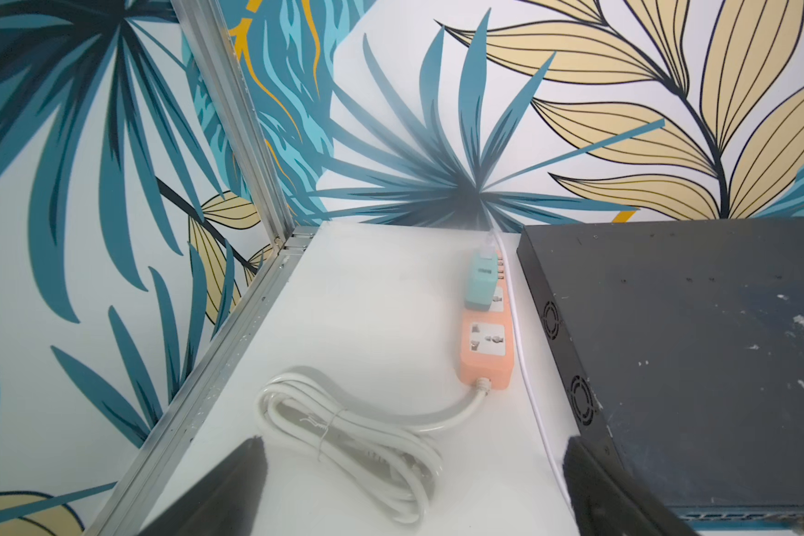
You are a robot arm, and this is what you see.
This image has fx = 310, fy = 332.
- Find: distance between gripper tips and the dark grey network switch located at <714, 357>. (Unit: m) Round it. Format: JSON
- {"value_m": 0.30}
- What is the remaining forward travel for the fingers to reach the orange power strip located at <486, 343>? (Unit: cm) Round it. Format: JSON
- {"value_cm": 17}
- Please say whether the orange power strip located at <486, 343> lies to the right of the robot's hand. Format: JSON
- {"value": true}
